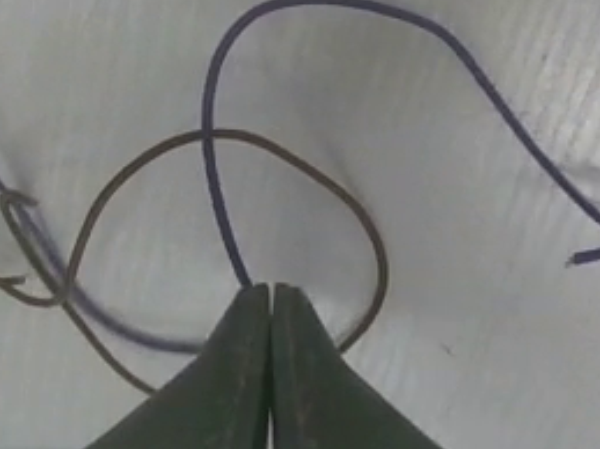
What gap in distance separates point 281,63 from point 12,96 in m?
0.058

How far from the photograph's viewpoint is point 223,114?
0.599 ft

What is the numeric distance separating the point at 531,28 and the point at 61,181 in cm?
10.1

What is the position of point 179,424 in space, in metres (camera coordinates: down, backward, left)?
(0.020, -0.089, 0.012)

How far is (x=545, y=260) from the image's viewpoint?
0.599 ft

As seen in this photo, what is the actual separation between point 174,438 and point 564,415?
0.127 meters

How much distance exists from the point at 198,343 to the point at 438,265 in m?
0.055

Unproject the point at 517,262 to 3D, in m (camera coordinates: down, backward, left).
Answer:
(0.007, -0.183, -0.044)

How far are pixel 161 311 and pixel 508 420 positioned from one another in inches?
3.07

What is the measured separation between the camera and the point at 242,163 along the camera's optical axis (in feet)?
0.605

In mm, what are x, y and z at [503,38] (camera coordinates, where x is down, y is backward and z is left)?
(-36, -172, -39)

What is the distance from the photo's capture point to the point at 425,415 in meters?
0.194

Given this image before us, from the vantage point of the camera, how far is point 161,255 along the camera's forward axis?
0.192 meters

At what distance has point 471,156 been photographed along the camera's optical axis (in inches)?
7.05

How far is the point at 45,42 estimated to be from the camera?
183 millimetres

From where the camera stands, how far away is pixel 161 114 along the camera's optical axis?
7.24 inches

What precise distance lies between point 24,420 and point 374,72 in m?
0.112

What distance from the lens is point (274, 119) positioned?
0.182 metres
